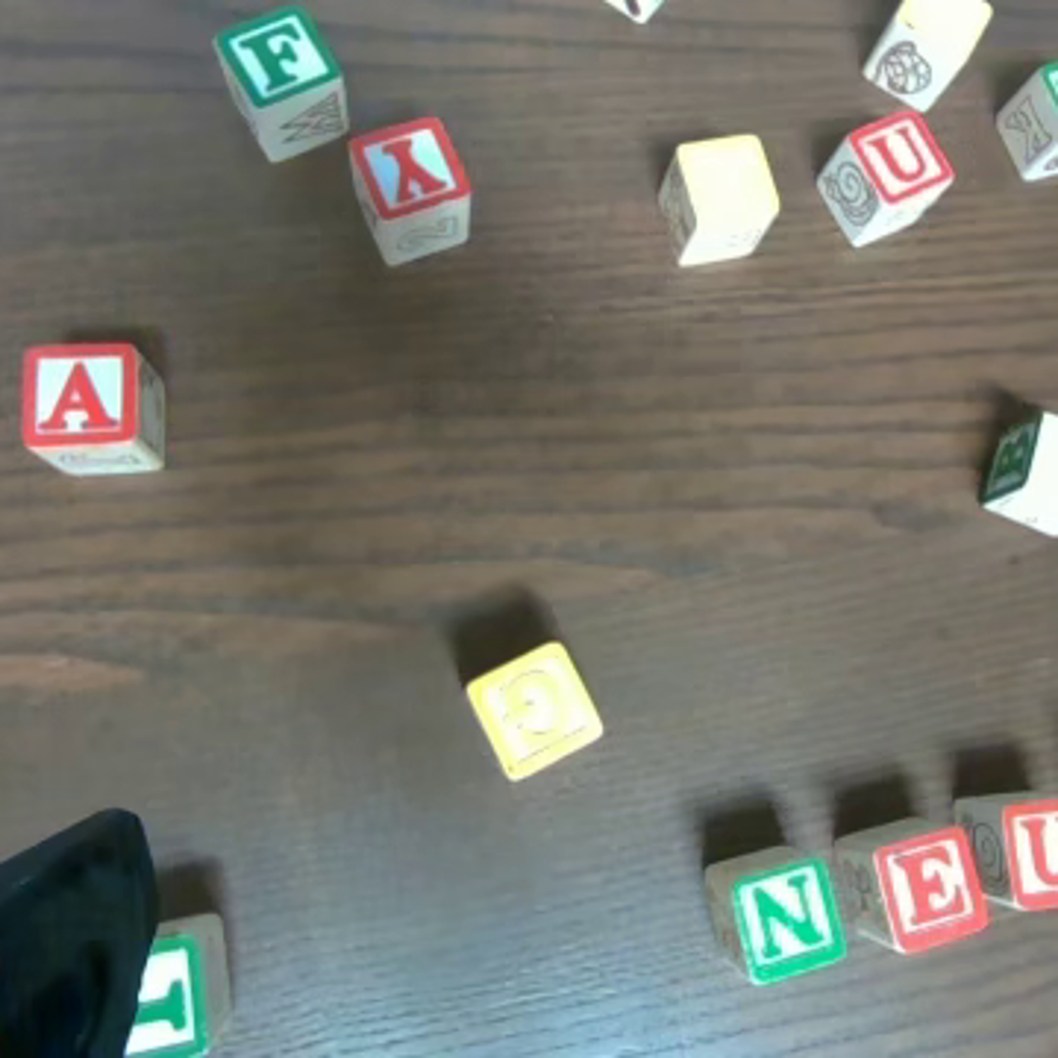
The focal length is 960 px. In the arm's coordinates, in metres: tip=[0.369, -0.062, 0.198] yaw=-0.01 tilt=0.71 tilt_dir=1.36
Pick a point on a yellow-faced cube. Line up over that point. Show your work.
Yellow-faced cube: pixel (536, 715)
Spot straight below the gripper: (481, 796)
Offset right in the image ≈ 0.013 m
Offset up in the image ≈ 0.023 m
Image right, in the arm's axes = (cos(yaw), sin(yaw)) = (cos(-0.01), sin(-0.01)) = (1.000, -0.010)
Image up, in the arm's axes = (-sin(yaw), cos(yaw)) = (0.010, 1.000)
Move = offset right × image right + offset up × image up = 0.013 × (1.000, -0.010) + 0.023 × (0.010, 1.000) = (0.013, 0.023) m
Goal = tip + move = (0.369, -0.062) + (0.013, 0.023) = (0.382, -0.039) m
Distance to move = √(0.013² + 0.023²) = 0.026 m
Lined up to begin with (within 0.02 m)? 0.026 ≥ 0.02, so no
